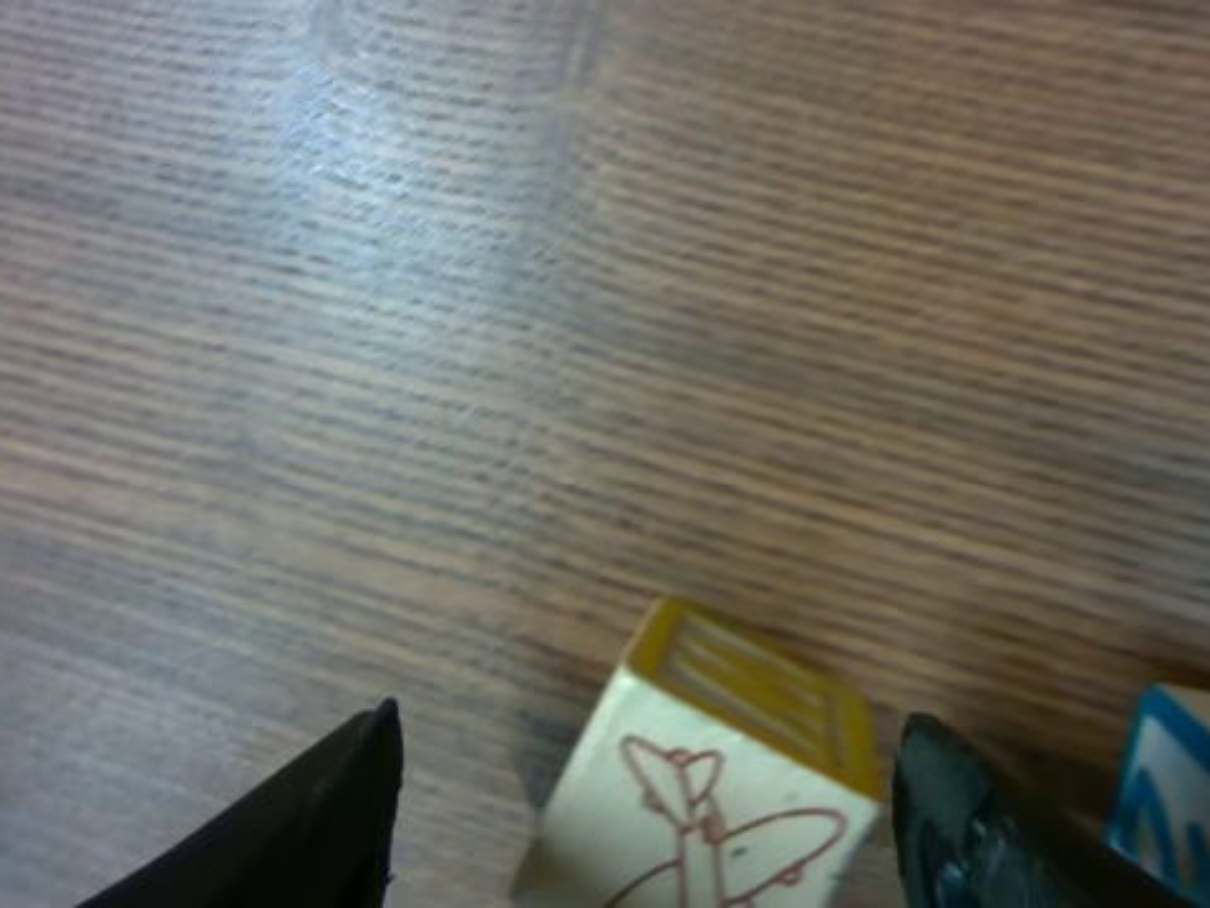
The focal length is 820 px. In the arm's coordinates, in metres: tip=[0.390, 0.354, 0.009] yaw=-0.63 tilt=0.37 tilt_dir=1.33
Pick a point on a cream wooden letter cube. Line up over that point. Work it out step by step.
Cream wooden letter cube: at (714, 805)
Going straight down, the gripper lands at: (646, 752)
Error right in the image ≈ 0.009 m
Error up in the image ≈ 0.000 m
Image right, in the arm's axes = (cos(yaw), sin(yaw)) = (cos(-0.63), sin(-0.63)) = (0.808, -0.589)
Image up, in the arm's axes = (-sin(yaw), cos(yaw)) = (0.589, 0.808)
Move = error right · image right + error up · image up = 0.009 · (0.808, -0.589) + 0.000 · (0.589, 0.808) = (0.007, -0.005) m
Goal = tip + move = (0.390, 0.354) + (0.007, -0.005) = (0.397, 0.349) m
Distance to move = √(0.007² + (-0.005)²) = 0.009 m
Lined up before moving (within 0.02 m)? 0.009 < 0.02, so yes
